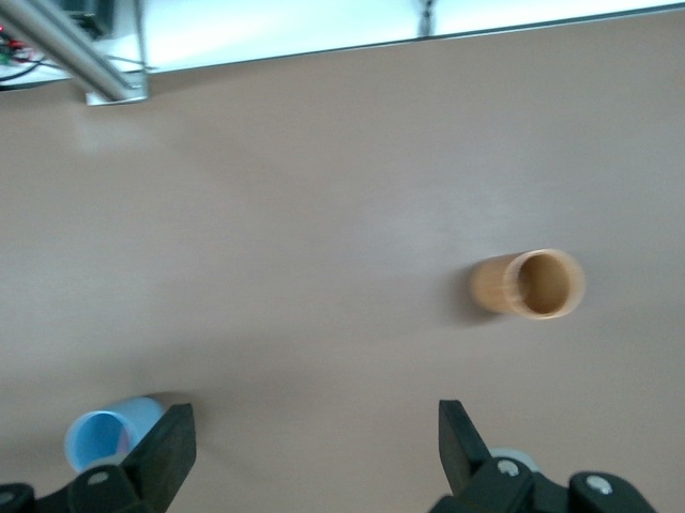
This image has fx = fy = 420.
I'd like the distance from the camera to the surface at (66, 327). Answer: The z-distance from the camera to the surface at (66, 327) is 588mm.
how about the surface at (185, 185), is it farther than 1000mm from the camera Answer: nope
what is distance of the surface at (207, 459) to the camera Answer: The surface at (207, 459) appears at a camera distance of 582mm.
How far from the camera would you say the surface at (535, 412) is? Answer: By my estimate, the surface at (535, 412) is 586mm from the camera.
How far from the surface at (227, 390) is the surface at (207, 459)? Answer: A straight line from the surface at (207, 459) to the surface at (227, 390) would be 101mm long.
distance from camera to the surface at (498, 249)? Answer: The distance between the lens and the surface at (498, 249) is 594mm.
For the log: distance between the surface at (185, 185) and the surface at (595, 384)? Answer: A string stretched from the surface at (185, 185) to the surface at (595, 384) would measure 654mm.
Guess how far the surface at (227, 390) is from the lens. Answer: Looking through the camera, the surface at (227, 390) is about 586mm away.
